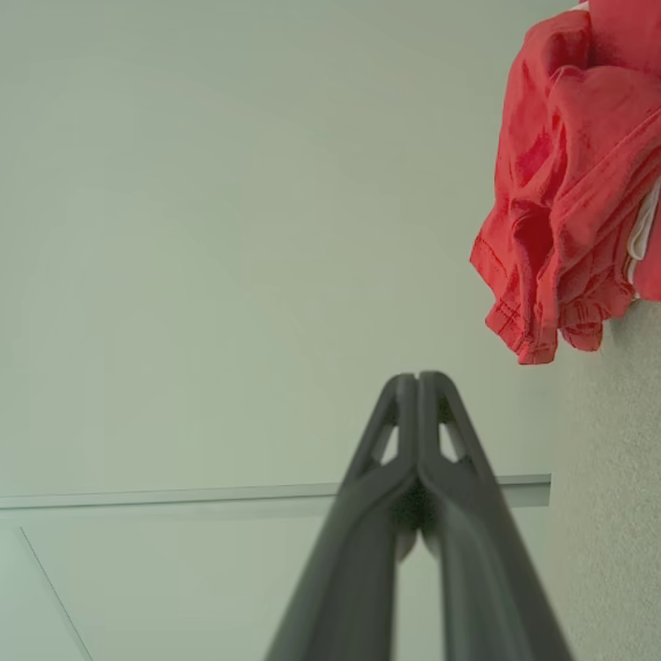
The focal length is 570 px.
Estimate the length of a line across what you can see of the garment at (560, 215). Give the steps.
Actual size ≈ 14.2 cm
Edges: (515, 351), (611, 67)
Size in pixels = √((611 - 515)² + (351 - 67)²) = 300 px
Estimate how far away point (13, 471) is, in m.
0.875
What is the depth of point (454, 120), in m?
0.641
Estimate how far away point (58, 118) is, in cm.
61.5
